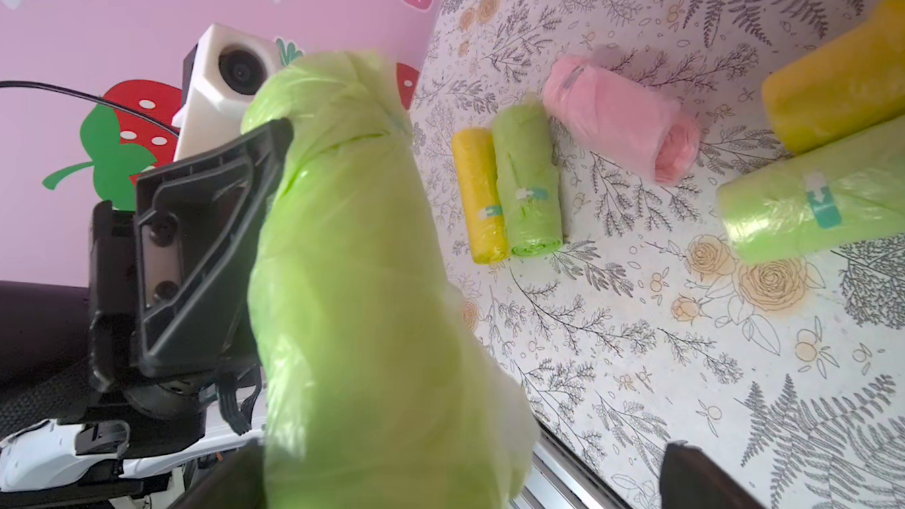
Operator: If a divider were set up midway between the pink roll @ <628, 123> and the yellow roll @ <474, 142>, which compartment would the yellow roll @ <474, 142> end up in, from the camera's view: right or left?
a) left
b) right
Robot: a) left
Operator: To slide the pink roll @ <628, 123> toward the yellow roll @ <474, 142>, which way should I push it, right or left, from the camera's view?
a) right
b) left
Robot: b) left
